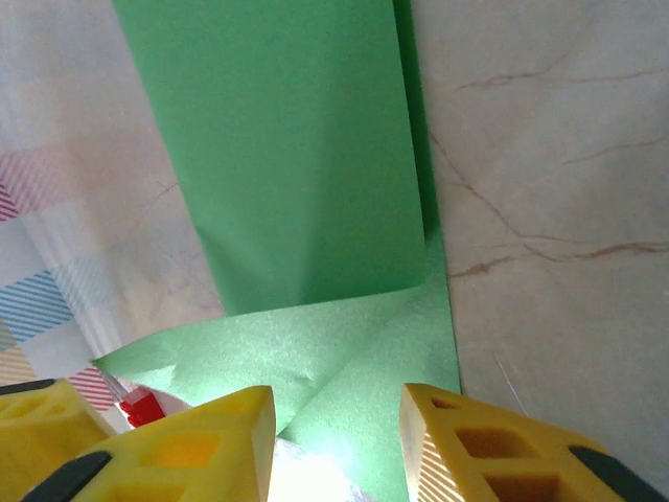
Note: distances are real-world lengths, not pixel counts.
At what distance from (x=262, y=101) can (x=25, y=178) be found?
401mm

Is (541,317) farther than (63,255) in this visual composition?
No

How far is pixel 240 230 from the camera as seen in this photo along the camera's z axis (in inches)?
5.02

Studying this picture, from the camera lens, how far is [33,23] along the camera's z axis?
0.187m

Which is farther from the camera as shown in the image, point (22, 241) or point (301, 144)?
point (22, 241)

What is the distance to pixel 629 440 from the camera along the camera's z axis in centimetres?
6.7

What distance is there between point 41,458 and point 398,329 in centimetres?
10.6

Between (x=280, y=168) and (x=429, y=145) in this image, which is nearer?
(x=429, y=145)

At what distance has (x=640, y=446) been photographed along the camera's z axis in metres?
0.066

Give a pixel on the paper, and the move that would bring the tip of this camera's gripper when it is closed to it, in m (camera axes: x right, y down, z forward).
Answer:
(282, 156), offset (-0.013, -0.058, 0.006)

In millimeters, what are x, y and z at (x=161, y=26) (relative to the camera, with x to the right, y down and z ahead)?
(-47, -63, 113)

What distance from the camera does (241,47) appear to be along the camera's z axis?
9.3cm

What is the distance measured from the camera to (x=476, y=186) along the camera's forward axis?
6.8 centimetres

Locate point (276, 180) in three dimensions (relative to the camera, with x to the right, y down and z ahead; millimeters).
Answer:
(-13, -18, 104)

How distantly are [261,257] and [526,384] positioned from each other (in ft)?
0.259

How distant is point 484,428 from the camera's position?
0.231 feet

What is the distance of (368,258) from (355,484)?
0.324 feet

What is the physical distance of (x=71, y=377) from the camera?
25.73 inches
